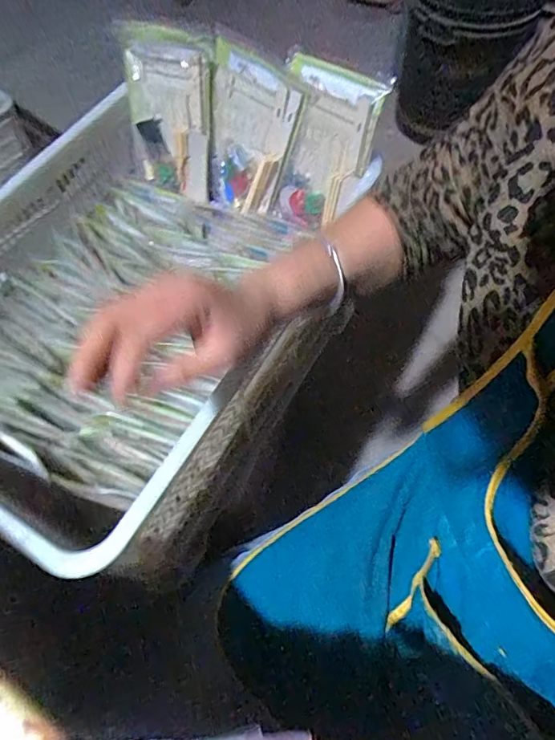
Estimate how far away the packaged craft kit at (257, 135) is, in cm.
68.8
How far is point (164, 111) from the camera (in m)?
0.690
